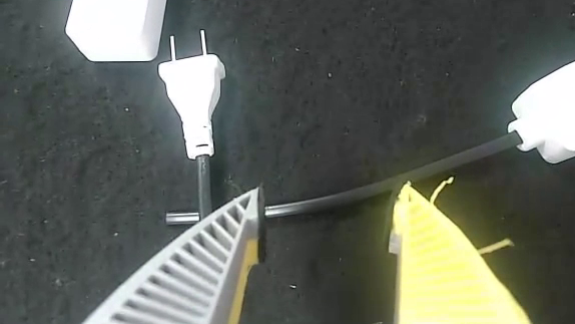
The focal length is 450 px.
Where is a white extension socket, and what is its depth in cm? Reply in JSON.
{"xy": [116, 14], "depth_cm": 18.6}
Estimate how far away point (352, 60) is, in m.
0.196
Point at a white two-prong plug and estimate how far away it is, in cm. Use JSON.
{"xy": [192, 79], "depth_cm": 17.9}
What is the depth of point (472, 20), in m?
0.199
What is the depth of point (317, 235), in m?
0.170
